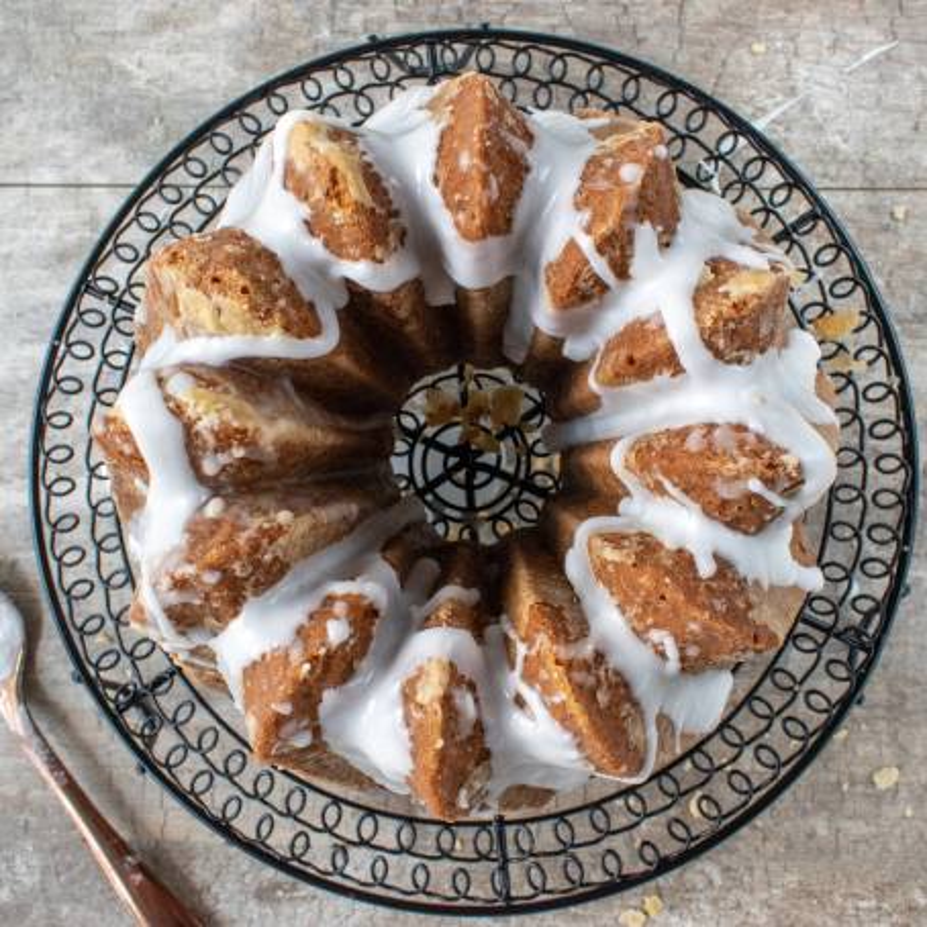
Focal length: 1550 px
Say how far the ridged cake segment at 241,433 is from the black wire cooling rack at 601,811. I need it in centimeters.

24.0 centimeters

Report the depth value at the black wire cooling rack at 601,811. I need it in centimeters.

61.6 centimeters

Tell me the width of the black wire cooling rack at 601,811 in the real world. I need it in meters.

0.349 meters

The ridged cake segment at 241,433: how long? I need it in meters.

0.091 meters

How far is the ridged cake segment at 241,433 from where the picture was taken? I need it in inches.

18.5 inches

